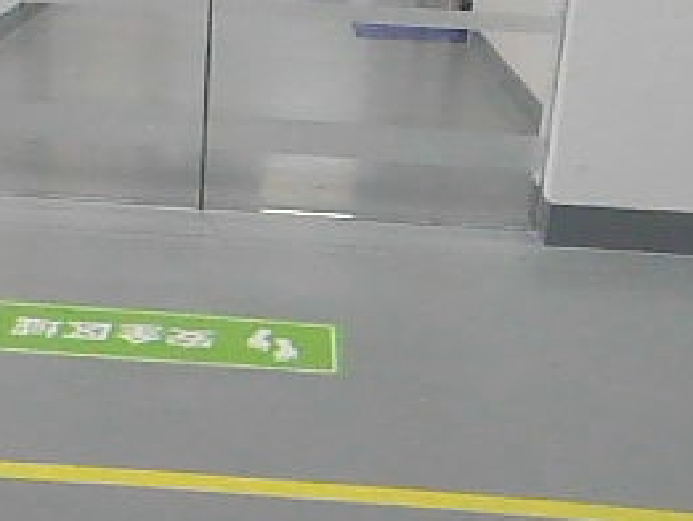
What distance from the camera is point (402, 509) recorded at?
2062 millimetres

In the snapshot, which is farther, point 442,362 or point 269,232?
point 269,232

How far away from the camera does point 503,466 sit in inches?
87.79

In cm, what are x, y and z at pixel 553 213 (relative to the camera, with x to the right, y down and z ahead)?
(53.9, -12.2, 349.8)

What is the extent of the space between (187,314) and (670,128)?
4.625 ft

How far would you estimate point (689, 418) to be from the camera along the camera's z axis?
2.500m

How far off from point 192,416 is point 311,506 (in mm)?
353

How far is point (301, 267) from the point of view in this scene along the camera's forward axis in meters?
3.139

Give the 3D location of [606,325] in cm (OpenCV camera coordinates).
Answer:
(56.7, 14.3, 294.6)

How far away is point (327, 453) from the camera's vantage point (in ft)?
7.287

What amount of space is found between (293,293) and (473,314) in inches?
15.87

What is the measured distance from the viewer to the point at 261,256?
3205 millimetres

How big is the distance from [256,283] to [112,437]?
0.865 meters

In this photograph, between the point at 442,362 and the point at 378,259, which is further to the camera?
the point at 378,259

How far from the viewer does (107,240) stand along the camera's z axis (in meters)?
3.222

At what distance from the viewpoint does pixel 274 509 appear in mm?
2019

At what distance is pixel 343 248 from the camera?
3.307 meters

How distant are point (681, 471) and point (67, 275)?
141.0cm

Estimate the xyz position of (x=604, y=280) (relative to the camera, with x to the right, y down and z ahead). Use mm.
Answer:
(618, 48, 3239)

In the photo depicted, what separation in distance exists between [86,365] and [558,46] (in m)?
1.581

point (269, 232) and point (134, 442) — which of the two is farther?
point (269, 232)
